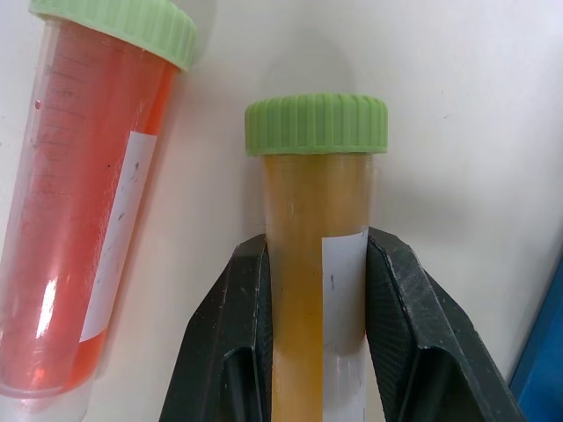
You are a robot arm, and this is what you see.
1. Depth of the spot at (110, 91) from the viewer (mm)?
78 mm
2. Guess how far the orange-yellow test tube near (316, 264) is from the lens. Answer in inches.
3.1 in
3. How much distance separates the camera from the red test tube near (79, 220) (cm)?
8.6 cm
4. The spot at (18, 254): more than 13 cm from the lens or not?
no
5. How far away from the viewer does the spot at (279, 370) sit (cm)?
8.8 cm
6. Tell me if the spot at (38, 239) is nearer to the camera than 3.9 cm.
no
